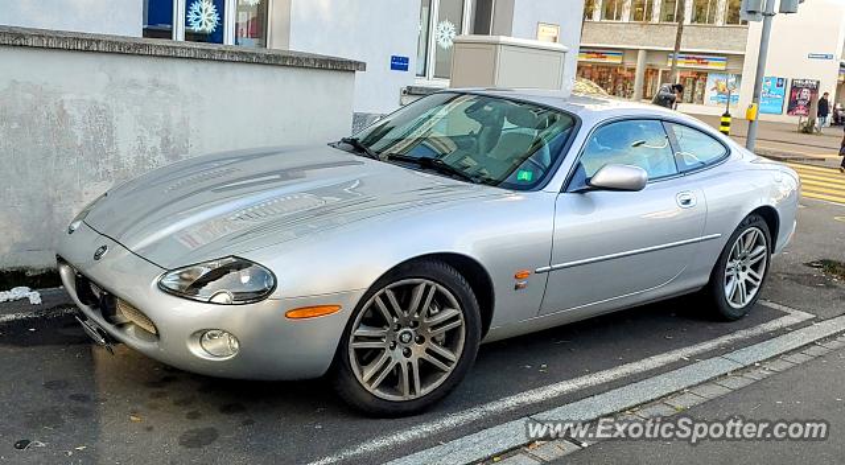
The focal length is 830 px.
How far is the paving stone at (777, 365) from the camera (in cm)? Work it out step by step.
Edge pixels: (763, 366), (795, 364)
Physical size ≈ 19.2 cm
Size in pixels = √((795 − 763)² + (366 − 364)²) = 32 px
Depth = focal length × physical size ÷ size in pixels = 830 × 19.2 ÷ 32 = 498.0 cm
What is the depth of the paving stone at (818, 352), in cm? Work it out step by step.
Edge pixels: (806, 355), (831, 349)
Physical size ≈ 15.9 cm
Size in pixels = √((831 − 806)² + (355 − 349)²) = 26 px
Depth = focal length × physical size ÷ size in pixels = 830 × 15.9 ÷ 26 = 507.6 cm
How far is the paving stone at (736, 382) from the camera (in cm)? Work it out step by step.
Edge pixels: (719, 381), (751, 383)
Physical size ≈ 17.5 cm
Size in pixels = √((751 − 719)² + (383 − 381)²) = 32 px
Depth = focal length × physical size ÷ size in pixels = 830 × 17.5 ÷ 32 = 453.9 cm
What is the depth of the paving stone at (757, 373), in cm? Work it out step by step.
Edge pixels: (745, 377), (771, 370)
Physical size ≈ 15.4 cm
Size in pixels = √((771 − 745)² + (377 − 370)²) = 27 px
Depth = focal length × physical size ÷ size in pixels = 830 × 15.4 ÷ 27 = 473.4 cm
